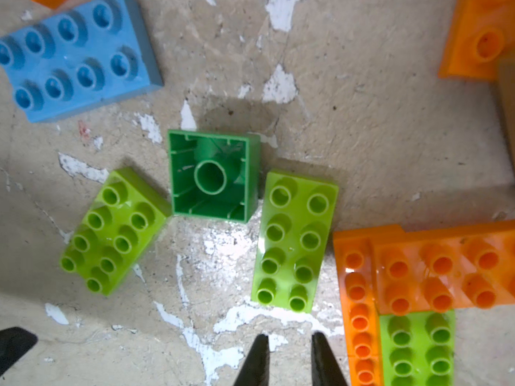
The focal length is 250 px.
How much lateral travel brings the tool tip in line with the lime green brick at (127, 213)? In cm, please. left: 7.9
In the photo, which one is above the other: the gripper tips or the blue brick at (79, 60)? the blue brick at (79, 60)
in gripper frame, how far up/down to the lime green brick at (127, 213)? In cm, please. up: 3.2
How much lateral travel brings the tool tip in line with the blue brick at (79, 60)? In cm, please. left: 8.6
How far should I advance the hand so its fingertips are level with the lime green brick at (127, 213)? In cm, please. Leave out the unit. 4.3
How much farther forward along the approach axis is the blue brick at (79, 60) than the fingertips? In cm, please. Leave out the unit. 5.1
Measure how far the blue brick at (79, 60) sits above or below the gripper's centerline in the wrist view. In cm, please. up: 9.3
